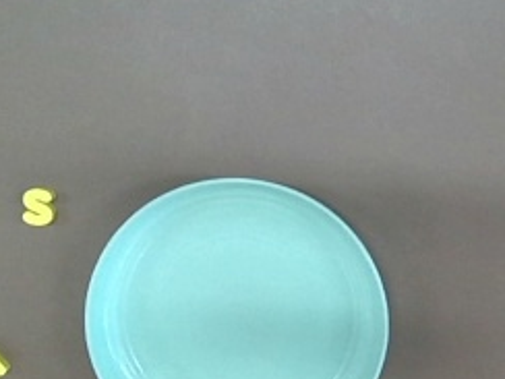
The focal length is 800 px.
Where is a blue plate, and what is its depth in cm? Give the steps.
Position in the image: (236, 303)
Endpoints: (85, 322), (388, 322)
Size in the image = 388 - 85 = 303 px
Physical size: about 19.7 cm
Depth = focal length * physical size / size in the image = 800 * 19.7 / 303 = 52.0 cm
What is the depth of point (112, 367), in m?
0.536
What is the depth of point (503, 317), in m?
0.549
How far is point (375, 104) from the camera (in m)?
0.519
